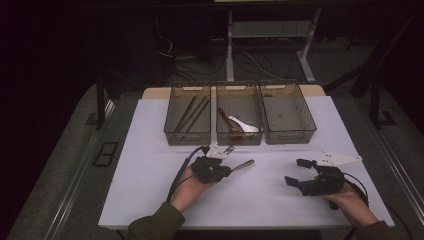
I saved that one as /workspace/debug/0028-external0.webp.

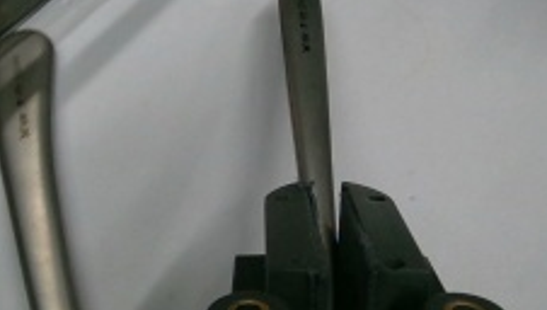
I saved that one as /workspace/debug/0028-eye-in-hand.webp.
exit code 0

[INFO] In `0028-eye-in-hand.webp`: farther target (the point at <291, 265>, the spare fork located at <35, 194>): spare fork located at <35, 194>
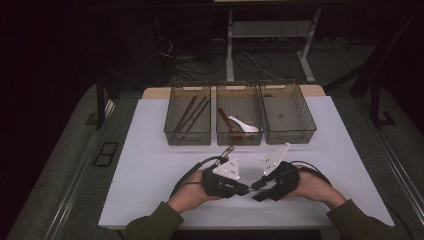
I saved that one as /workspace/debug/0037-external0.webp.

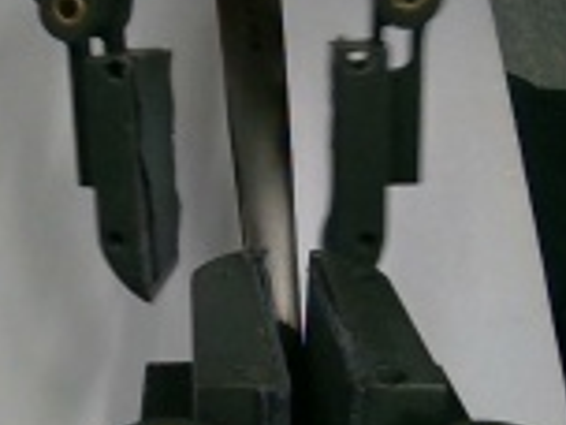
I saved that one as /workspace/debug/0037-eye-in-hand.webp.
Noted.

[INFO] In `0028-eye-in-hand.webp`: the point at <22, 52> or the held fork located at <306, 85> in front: held fork located at <306, 85>
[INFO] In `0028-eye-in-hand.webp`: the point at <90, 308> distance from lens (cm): 12.8
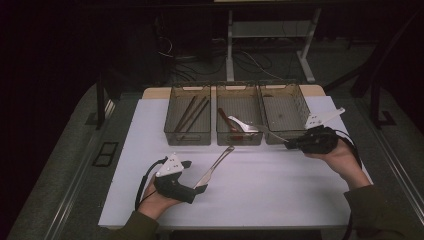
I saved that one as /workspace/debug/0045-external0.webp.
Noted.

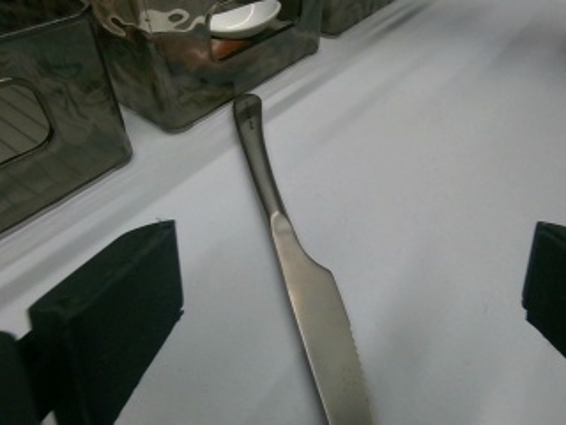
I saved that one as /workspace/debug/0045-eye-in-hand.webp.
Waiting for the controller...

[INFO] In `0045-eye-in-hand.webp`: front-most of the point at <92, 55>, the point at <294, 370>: point at <294, 370>
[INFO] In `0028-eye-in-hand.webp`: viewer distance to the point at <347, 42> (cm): 17.9
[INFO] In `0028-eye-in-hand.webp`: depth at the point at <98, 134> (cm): 15.3
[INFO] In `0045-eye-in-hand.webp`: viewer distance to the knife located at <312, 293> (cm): 15.9
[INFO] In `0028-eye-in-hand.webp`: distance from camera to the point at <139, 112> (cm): 15.9
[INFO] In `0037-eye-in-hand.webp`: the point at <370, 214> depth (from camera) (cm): 12.6
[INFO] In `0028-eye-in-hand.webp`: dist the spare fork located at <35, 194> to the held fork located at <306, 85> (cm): 7.6
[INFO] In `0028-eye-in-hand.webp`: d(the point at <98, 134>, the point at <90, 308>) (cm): 5.1
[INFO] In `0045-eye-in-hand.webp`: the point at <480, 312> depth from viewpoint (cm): 15.7
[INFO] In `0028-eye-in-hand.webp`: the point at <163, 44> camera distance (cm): 17.2
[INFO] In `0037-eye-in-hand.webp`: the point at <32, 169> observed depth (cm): 19.8
